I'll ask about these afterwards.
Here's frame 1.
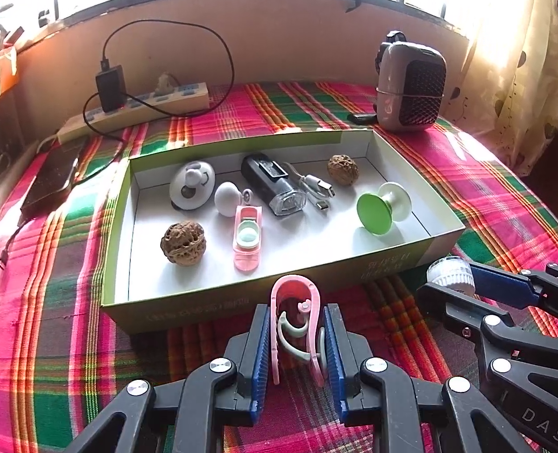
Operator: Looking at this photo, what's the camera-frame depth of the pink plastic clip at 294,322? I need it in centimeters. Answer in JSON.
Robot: {"estimate_cm": 11.8}
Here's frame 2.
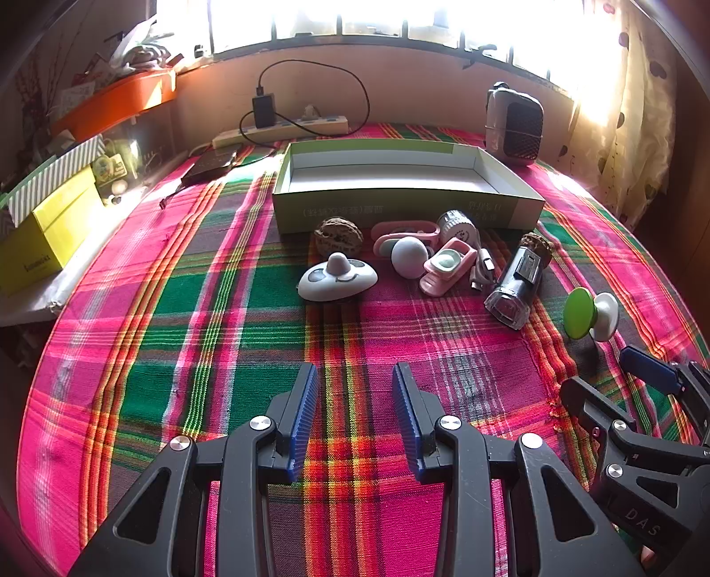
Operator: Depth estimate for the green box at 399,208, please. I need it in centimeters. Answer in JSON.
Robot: {"estimate_cm": 19.6}
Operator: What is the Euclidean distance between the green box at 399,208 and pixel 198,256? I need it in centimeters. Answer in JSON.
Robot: {"estimate_cm": 16.3}
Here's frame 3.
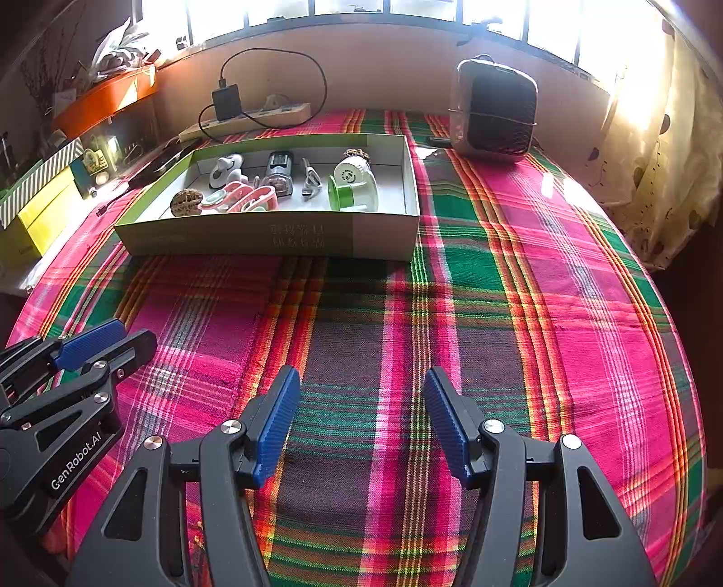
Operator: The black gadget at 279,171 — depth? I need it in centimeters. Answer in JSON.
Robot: {"estimate_cm": 21.2}
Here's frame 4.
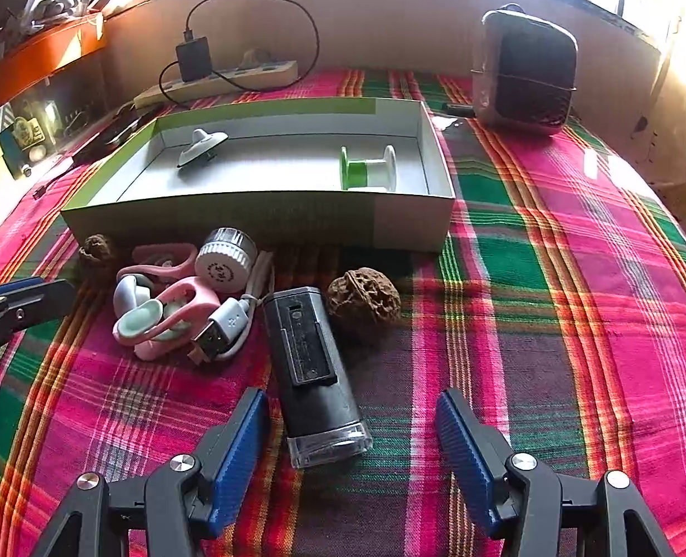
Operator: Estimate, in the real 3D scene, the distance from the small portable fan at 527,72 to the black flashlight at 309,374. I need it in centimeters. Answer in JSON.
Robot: {"estimate_cm": 33.2}
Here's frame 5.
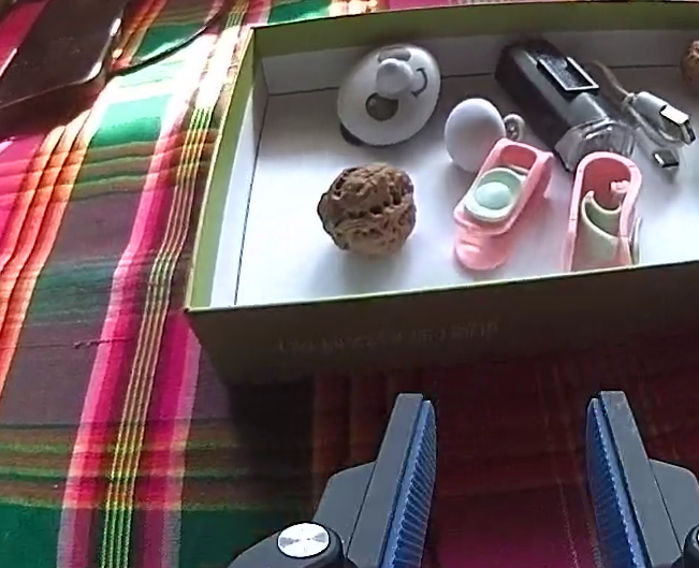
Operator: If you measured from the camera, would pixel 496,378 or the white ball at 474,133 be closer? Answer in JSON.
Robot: {"estimate": "pixel 496,378"}
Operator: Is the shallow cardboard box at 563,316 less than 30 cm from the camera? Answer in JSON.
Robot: {"estimate": true}
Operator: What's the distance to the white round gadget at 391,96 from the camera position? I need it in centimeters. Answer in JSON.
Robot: {"estimate_cm": 23.8}
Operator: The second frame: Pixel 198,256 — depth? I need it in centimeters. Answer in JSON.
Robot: {"estimate_cm": 19.3}
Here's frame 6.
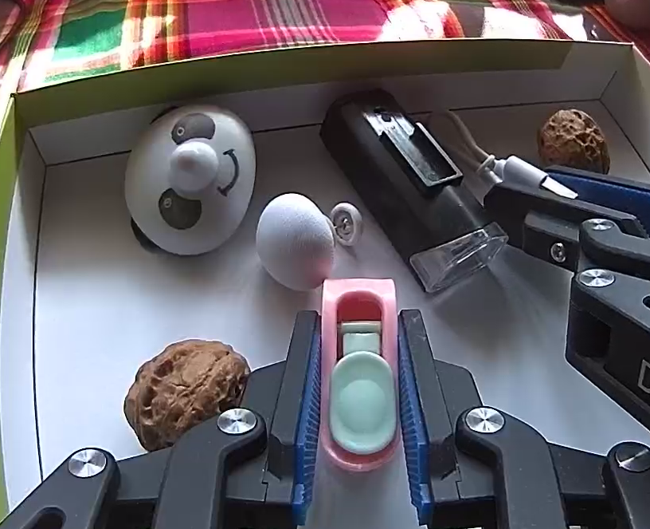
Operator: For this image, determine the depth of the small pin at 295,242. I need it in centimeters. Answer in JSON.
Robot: {"estimate_cm": 12.2}
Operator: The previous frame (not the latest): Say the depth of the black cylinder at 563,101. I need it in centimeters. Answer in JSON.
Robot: {"estimate_cm": 22.1}
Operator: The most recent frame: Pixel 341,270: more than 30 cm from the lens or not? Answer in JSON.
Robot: {"estimate": false}
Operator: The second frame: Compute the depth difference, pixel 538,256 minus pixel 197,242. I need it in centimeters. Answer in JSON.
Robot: {"estimate_cm": -4.1}
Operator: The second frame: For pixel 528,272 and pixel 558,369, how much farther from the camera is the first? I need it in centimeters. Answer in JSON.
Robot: {"estimate_cm": 2.4}
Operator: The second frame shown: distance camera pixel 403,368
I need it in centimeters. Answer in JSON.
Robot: {"estimate_cm": 11.1}
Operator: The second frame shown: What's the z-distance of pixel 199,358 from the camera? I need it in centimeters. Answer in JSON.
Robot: {"estimate_cm": 13.2}
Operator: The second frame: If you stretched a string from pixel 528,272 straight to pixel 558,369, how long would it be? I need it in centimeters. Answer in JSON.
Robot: {"estimate_cm": 6.4}
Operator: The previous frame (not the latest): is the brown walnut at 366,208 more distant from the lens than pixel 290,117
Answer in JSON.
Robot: {"estimate": false}
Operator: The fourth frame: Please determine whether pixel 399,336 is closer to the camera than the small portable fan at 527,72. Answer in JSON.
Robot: {"estimate": true}
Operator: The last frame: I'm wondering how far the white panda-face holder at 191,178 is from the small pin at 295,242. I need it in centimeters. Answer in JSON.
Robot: {"estimate_cm": 3.4}
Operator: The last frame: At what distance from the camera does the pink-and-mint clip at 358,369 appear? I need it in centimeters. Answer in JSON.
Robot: {"estimate_cm": 10.6}
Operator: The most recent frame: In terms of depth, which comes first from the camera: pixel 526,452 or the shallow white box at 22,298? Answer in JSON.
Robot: {"estimate": "pixel 526,452"}
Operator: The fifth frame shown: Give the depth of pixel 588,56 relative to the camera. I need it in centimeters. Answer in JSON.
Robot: {"estimate_cm": 26.0}
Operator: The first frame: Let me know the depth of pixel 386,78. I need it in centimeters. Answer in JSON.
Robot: {"estimate_cm": 29.9}
